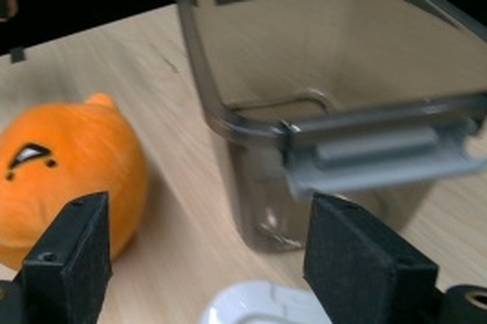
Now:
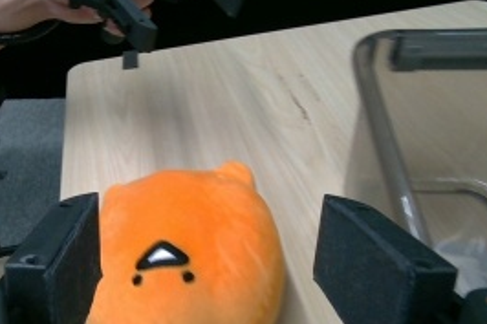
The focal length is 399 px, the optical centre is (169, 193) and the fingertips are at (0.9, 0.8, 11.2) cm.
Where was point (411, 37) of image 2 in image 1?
out of view
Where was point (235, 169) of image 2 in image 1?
[99, 99]
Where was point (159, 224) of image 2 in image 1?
[25, 134]
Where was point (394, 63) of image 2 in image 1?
out of view
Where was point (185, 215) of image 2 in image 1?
[47, 124]
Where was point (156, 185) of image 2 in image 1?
[26, 114]
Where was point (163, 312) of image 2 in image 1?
[34, 194]
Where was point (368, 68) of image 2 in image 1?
[186, 3]
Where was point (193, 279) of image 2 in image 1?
[55, 164]
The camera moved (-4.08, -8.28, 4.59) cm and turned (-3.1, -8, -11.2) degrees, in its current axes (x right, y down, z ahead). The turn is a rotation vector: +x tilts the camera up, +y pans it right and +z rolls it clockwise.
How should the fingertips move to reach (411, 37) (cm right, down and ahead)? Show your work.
Match in image 1: out of view, so can't triangulate
Depth by eye ~ 27.5 cm
Right of the camera ~ 16.8 cm
Down from the camera ~ -10.9 cm
From the fingertips = (right, down, depth) - fingertips = (16.8, -10.9, 27.5) - (0.9, 0.8, 11.2) = (15.9, -11.7, 16.3) cm
Between the fingers? no
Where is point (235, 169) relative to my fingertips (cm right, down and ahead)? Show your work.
Match in image 1: (99, 99)
Lens distortion: small
Corrected for the turn = (99, 99) rotated by (3.1, 8, 11.2) degrees = (176, 71)
Disparity in y = 71 - 169 = -98 px
Pixels from centre = 71 - 193 = -122 px
Depth = (focal length * move down - pixels from centre * move ahead) / disparity = (399 * (-8.28) - (-122) * 4.59) / (-98) = (-3303.72 - (-559.98)) / (-98) = -2743.74 / (-98) = 28.0 cm
Right of the camera = (x - centre x) * depth / focal length = (235 - 169) * 28.0 / 399 = 4.6 cm
Down from the camera = (y - centre y) * depth / focal length = (169 - 193) * 28.0 / 399 = -1.7 cm
From the fingertips = (right, down, depth) - fingertips = (4.6, -1.7, 28.0) - (0.9, 0.8, 11.2) = (3.7, -2.5, 16.8) cm
Between the fingers? no
